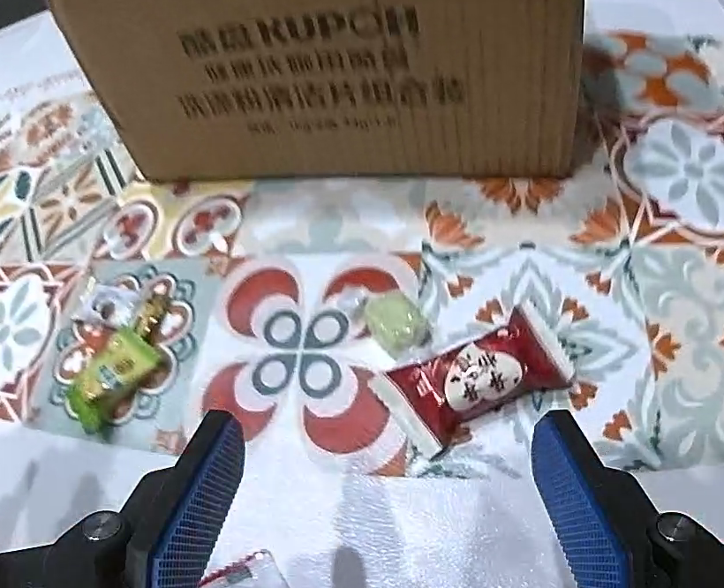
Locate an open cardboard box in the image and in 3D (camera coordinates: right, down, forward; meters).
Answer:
(328, 34), at (-0.014, -0.100, 0.195)

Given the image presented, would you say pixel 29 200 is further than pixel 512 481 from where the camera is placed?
Yes

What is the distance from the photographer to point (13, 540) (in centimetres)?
18.7

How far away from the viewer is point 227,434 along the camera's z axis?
11.1 cm

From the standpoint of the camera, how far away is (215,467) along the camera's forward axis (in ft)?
0.334

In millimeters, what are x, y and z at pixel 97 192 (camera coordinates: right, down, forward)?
(-167, -62, 309)

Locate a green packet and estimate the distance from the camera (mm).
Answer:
(113, 372), 214 mm

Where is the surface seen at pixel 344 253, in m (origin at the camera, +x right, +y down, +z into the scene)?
(-0.008, -0.018, 0.241)

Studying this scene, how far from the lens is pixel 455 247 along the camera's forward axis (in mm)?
231

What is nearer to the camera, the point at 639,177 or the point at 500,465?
the point at 500,465

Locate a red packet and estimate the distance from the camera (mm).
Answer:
(473, 379), 176 mm

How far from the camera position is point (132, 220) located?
0.285m

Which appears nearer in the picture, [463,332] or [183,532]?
[183,532]

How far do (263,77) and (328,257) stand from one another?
84 millimetres

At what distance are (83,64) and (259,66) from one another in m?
0.095

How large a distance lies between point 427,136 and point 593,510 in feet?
0.609

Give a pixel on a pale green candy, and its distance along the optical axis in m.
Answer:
(398, 324), 0.204 m

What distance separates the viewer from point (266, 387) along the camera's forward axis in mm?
210

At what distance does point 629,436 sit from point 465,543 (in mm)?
67

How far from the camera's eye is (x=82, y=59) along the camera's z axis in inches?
8.69

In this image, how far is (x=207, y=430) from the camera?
4.29 inches
